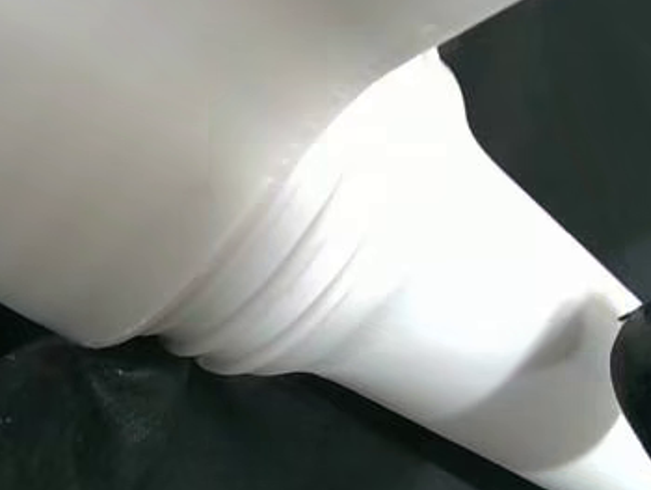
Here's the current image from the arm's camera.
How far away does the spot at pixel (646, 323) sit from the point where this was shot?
The z-distance from the camera to the spot at pixel (646, 323) is 0.09 m.

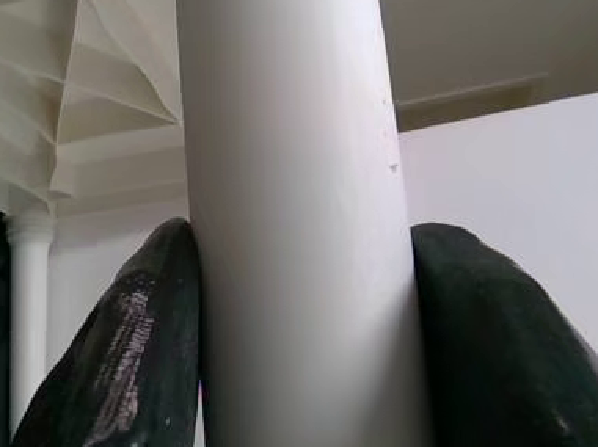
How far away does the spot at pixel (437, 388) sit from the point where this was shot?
The z-distance from the camera to the spot at pixel (437, 388) is 0.08 m.

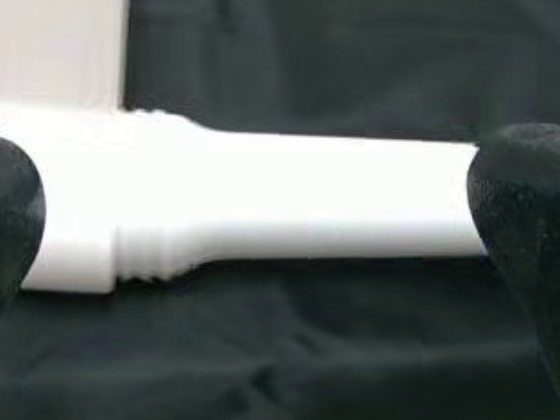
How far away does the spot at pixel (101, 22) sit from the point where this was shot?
The z-distance from the camera to the spot at pixel (101, 22) is 0.18 m.

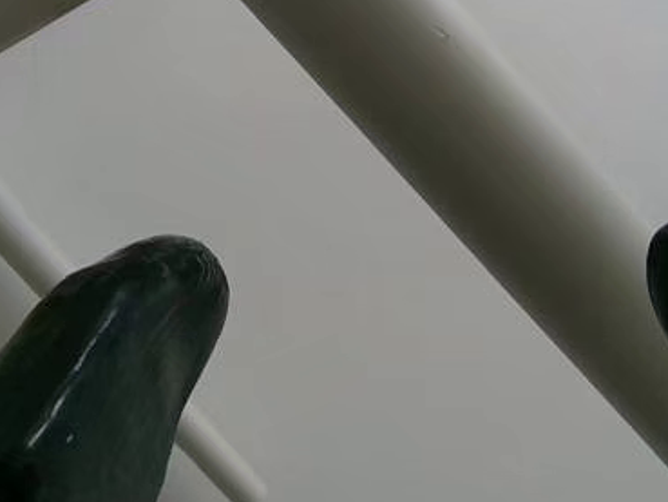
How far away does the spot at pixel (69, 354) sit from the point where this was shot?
The z-distance from the camera to the spot at pixel (69, 354) is 0.07 m.

